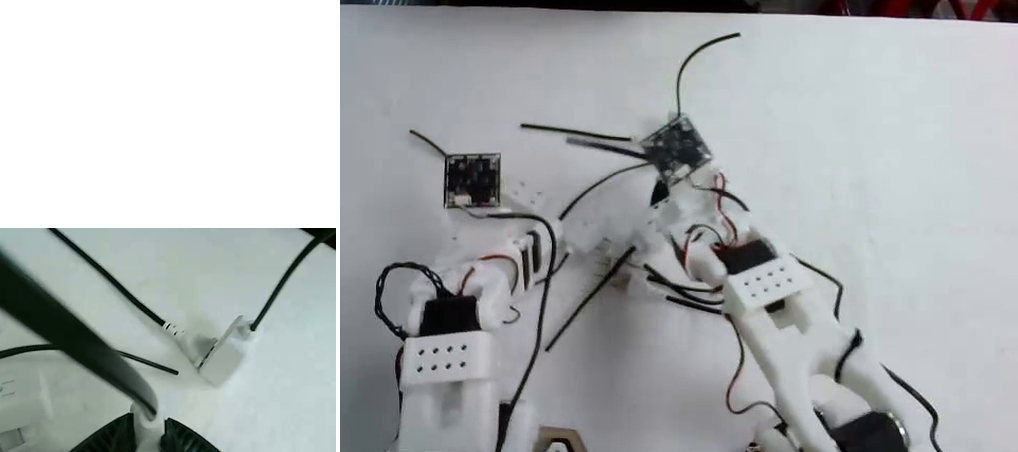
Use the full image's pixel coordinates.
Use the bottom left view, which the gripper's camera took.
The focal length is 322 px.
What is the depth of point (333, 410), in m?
0.245
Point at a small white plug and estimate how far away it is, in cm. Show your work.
Pixel: (146, 442)
Opposite edges: (135, 433), (164, 430)
Size in pixels = sqrt((164 - 135)^2 + (433 - 430)^2) = 29 px
Physical size: about 1.2 cm
Depth = focal length * physical size / size in pixels = 322 * 1.2 / 29 = 13.3 cm
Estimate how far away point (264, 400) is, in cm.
23.7
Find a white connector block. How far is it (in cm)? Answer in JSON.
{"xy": [218, 354], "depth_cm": 20.2}
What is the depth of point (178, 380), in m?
0.230
